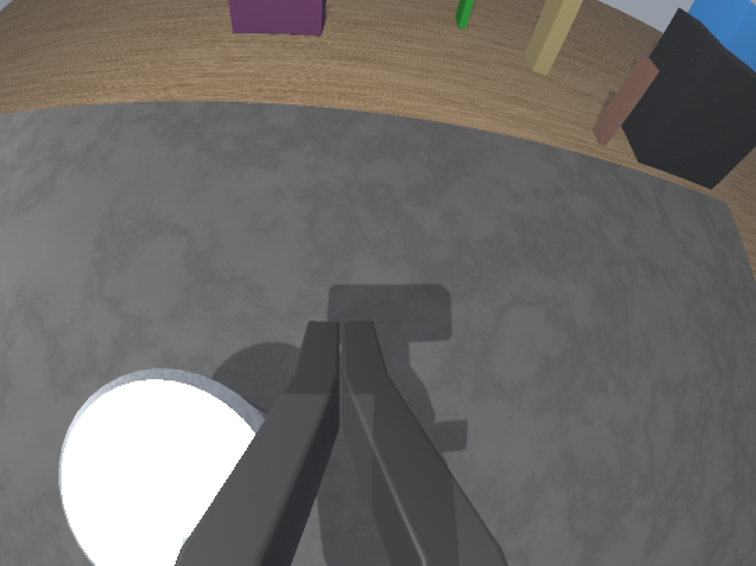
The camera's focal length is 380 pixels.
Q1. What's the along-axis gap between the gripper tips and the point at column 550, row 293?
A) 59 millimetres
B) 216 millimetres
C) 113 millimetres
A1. C

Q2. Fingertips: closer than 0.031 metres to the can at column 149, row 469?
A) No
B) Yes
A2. A

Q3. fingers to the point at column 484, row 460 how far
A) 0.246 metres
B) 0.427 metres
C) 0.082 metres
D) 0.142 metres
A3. D

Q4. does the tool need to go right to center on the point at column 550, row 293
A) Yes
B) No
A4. A

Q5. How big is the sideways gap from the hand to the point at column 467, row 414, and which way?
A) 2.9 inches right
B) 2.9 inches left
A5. A

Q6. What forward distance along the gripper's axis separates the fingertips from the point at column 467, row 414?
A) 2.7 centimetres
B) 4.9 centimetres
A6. B

